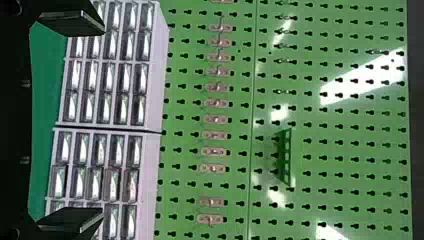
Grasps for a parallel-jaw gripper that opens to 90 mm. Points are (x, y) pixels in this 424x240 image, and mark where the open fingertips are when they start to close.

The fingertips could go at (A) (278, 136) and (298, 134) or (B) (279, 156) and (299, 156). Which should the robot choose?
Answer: B

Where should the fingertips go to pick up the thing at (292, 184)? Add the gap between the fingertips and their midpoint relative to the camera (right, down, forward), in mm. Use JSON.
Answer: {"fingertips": [[279, 154], [299, 157]], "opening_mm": 58, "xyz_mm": [218, 97, 618]}

